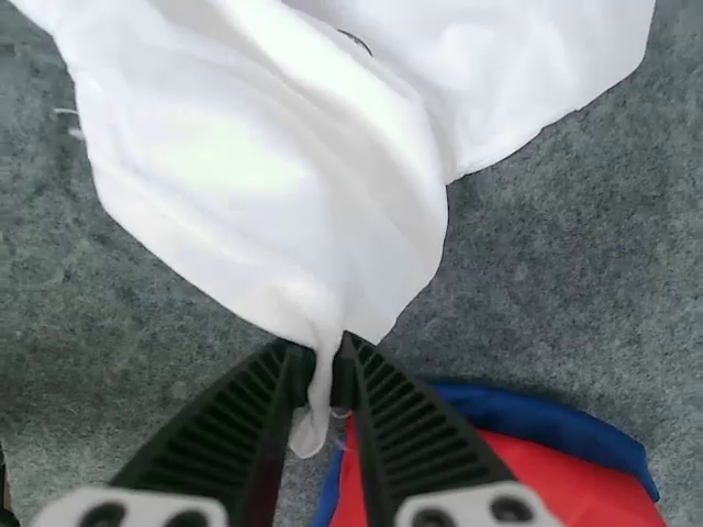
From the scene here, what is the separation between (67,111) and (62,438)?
0.503 ft

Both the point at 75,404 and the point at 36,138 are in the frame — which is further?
the point at 75,404

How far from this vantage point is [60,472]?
245 mm

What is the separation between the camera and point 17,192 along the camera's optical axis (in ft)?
0.640

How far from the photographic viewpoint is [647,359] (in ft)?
0.887

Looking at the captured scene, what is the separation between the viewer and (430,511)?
7.5 cm

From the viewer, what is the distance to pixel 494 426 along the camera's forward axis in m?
0.247

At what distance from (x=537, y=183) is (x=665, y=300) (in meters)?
0.101

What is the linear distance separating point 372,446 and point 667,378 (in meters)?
0.251

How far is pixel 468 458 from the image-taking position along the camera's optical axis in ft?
0.291

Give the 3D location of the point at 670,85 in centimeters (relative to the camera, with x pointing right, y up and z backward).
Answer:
(13.4, 7.8, -21.6)

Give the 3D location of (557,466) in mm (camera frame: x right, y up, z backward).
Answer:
(86, -89, -219)

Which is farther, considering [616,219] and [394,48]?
[616,219]

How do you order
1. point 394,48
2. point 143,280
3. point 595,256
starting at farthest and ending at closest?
1. point 595,256
2. point 143,280
3. point 394,48

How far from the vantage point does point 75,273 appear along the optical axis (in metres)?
0.210

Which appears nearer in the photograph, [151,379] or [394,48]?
[394,48]

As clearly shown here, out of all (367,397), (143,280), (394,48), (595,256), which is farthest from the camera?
(595,256)

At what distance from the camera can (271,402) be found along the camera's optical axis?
10.3 centimetres

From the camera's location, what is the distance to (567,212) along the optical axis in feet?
0.759

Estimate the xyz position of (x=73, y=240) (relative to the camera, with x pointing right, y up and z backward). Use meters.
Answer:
(-0.119, 0.010, -0.205)

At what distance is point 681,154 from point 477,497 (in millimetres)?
218

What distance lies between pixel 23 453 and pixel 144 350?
0.272 ft

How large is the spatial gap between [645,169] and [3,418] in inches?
12.51
